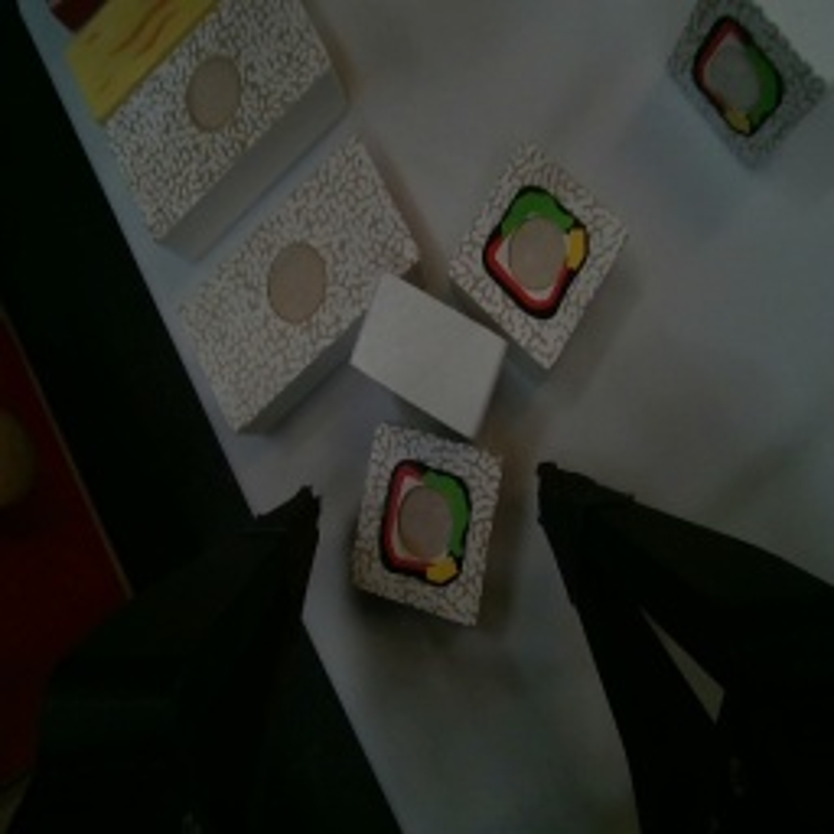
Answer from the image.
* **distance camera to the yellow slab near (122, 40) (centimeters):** 17
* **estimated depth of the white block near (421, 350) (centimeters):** 14
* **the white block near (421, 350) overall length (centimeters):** 4
